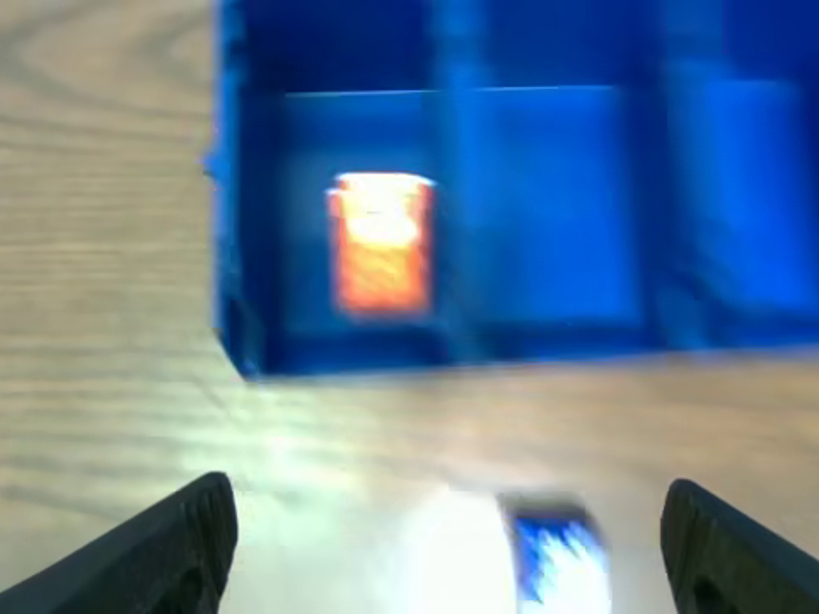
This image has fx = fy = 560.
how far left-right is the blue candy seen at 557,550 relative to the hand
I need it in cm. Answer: 4.8 cm right.
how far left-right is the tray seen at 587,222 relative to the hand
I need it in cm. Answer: 6.6 cm right.
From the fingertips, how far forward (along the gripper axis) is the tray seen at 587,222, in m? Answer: I'd say 0.219 m.
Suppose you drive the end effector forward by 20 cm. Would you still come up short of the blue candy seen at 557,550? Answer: No.
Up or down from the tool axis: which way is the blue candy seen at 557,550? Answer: It's down in the gripper's frame.
